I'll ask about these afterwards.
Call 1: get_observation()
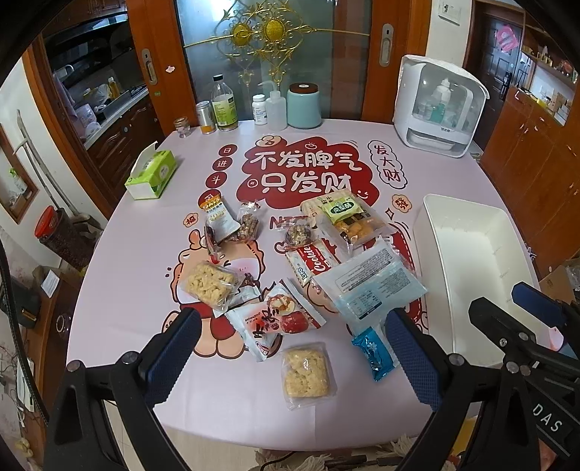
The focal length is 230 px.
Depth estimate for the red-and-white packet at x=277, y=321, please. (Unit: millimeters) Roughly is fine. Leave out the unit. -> 290
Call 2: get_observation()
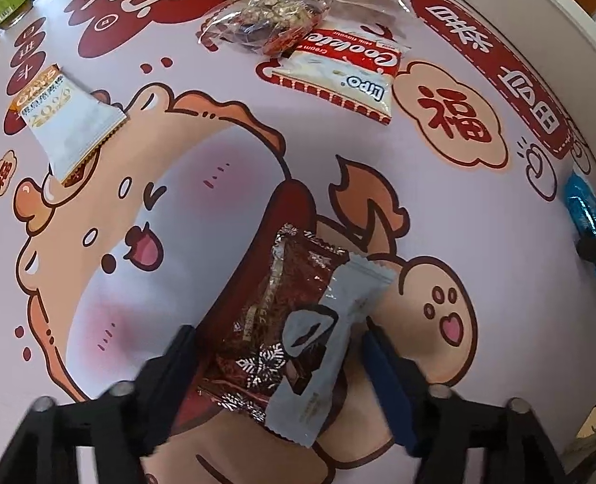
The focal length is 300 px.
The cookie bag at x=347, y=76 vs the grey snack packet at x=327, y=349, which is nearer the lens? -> grey snack packet
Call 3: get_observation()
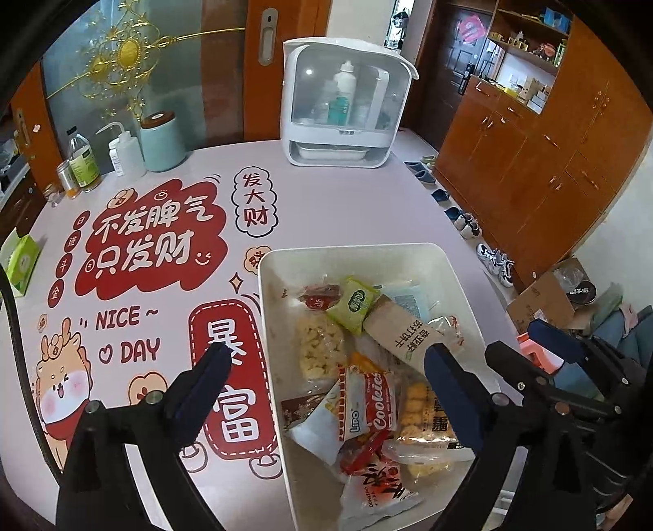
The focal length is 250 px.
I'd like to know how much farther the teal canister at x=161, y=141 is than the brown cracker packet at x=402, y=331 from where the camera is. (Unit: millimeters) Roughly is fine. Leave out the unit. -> 143
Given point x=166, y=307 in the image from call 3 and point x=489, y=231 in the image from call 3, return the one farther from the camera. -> point x=489, y=231 in the image from call 3
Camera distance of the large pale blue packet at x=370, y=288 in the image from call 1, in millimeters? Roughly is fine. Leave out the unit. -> 336
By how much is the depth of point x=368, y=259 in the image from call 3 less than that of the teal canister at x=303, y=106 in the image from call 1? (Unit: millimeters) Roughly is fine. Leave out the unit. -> 289
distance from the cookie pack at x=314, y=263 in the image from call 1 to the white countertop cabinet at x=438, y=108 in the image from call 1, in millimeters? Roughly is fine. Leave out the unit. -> 597
